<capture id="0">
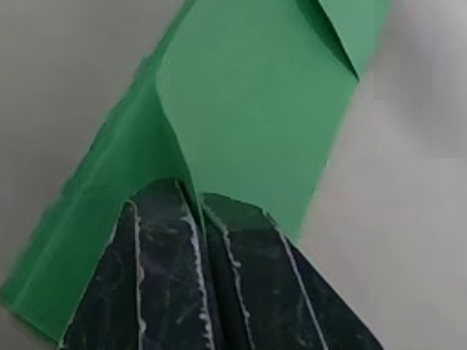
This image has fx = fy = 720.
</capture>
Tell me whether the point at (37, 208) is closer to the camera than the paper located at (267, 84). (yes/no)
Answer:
yes
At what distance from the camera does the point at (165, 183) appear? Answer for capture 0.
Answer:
10.4 cm
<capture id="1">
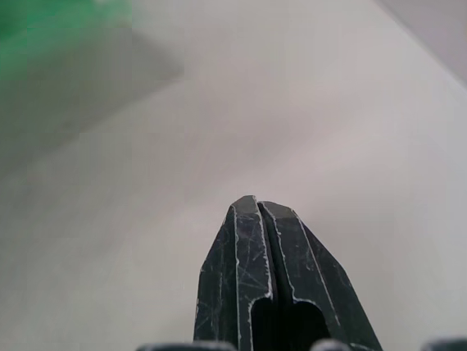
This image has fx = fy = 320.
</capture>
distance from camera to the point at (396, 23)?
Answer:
19.7 cm
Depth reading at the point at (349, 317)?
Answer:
5.8 cm
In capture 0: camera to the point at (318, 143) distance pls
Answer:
13.4 cm
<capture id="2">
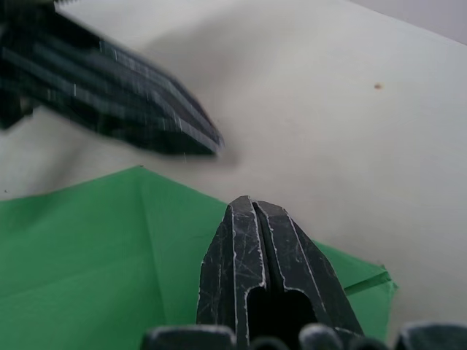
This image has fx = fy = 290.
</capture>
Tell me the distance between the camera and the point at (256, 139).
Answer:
12.4 cm
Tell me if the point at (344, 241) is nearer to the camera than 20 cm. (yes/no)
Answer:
yes
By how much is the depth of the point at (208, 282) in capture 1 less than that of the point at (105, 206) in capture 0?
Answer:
3.6 cm
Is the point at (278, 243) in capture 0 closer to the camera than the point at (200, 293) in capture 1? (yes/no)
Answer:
no
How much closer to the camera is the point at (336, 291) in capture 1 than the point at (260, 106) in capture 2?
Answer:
7.4 cm
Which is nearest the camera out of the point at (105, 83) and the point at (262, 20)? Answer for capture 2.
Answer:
the point at (105, 83)
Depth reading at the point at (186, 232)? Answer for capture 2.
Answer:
10.1 cm
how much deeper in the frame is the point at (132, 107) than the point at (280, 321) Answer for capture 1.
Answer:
9.3 cm
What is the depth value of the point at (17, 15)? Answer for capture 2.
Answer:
9.1 cm
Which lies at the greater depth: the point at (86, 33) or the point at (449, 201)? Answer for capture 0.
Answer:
the point at (449, 201)
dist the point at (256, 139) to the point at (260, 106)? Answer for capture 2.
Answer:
2.0 cm
